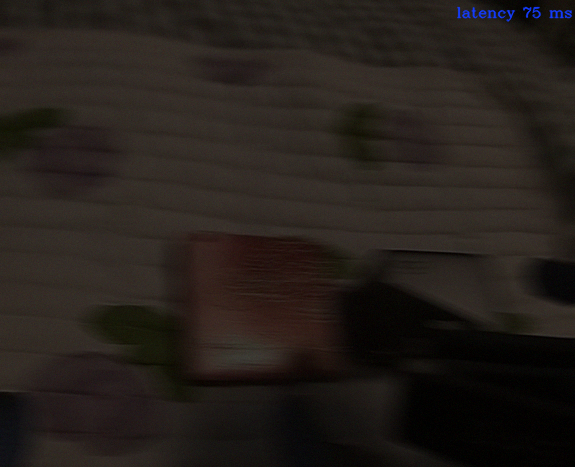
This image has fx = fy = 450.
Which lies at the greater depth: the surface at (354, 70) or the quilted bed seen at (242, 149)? The surface at (354, 70) is farther.
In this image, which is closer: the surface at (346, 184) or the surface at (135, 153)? The surface at (135, 153) is nearer.
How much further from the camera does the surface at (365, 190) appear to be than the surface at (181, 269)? 2.5 inches behind.
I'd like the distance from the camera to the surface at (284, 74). The camera is 10.2 inches from the surface at (284, 74).
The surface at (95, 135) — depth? It's about 7.8 inches away.
